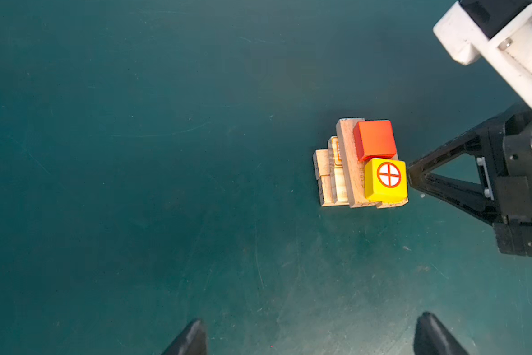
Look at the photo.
finger-to-yellow cube at (386,180) gap - 6.4 inches
L/R offset from the gripper to the red cube at (375,139) - 2.3 inches to the right
camera depth of the red cube at (375,139) - 10.1 inches
